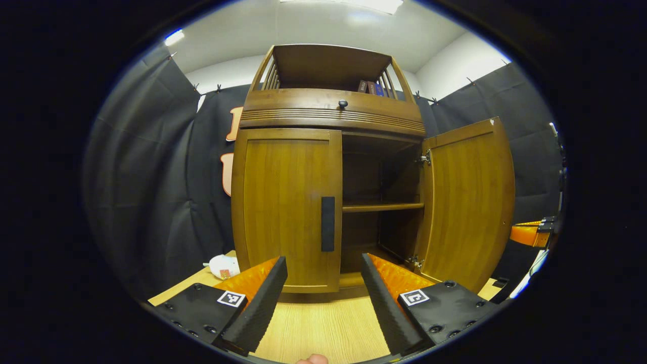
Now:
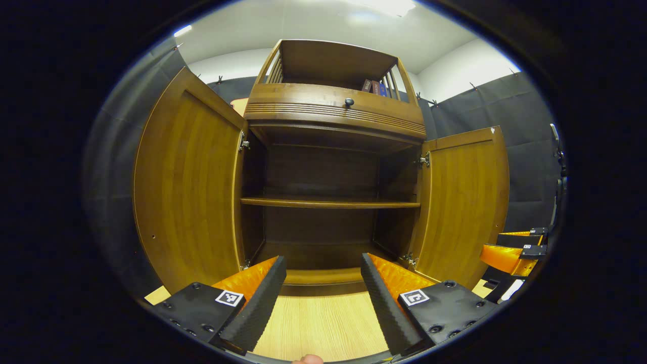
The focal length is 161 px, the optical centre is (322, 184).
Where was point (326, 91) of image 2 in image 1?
[320, 94]
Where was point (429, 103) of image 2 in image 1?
[429, 101]
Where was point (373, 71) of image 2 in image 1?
[368, 71]
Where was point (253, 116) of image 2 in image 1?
[249, 123]
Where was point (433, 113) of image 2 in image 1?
[434, 111]
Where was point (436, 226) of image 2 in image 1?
[441, 227]
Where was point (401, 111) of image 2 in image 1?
[398, 110]
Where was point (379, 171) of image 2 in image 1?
[381, 172]
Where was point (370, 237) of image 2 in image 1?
[375, 240]
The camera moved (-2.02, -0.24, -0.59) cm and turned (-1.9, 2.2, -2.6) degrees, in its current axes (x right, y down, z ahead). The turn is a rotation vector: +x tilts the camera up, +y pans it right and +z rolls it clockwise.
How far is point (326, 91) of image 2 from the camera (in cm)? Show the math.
In image 1: (320, 94)
Lens distortion: too large to triangulate
Estimated depth ≈ 41.1 cm
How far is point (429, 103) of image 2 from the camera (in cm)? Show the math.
In image 1: (429, 101)
Lens distortion: too large to triangulate
Estimated depth ≈ 106.9 cm
